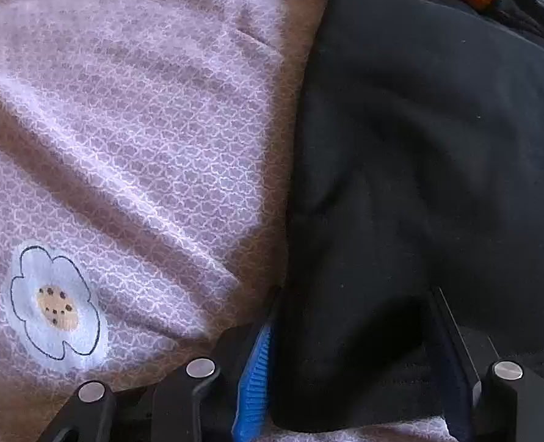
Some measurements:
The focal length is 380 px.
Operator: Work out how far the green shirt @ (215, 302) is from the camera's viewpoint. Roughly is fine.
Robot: This image doesn't seem to have a green shirt in it.
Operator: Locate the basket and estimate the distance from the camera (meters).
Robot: I'd need a view that shows the basket, and this one doesn't.
Operator: What distance separates pixel (234, 224) from the camera? Roughly is fine.
Robot: around 0.11 m
Operator: Where in the image can you see the pink flowered bedcover?
Robot: (78, 94)
Operator: What's the spatial distance between pixel (267, 213) and pixel (130, 220)? Roughly is fine.
Robot: around 0.04 m
